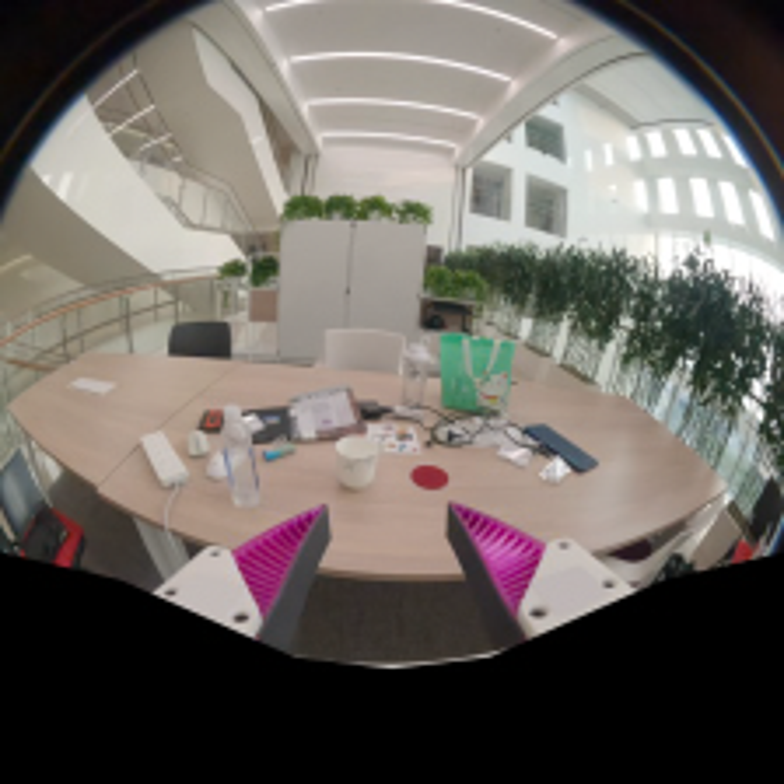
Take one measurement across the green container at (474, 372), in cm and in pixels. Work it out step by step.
Actual size ~ 23.5 cm
Edges: (442, 372), (509, 372)
Size in the image = 509 - 442 = 67 px
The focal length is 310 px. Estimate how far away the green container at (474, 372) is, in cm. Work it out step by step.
Depth = focal length * actual size / size in the image = 310 * 23.5 / 67 = 108.7 cm
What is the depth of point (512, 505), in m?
0.619
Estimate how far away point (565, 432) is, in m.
0.988
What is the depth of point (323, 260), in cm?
302.4
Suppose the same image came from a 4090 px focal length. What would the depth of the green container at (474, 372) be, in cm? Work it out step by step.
Depth = focal length * actual size / size in the image = 4090 * 23.5 / 67 = 1434.6 cm
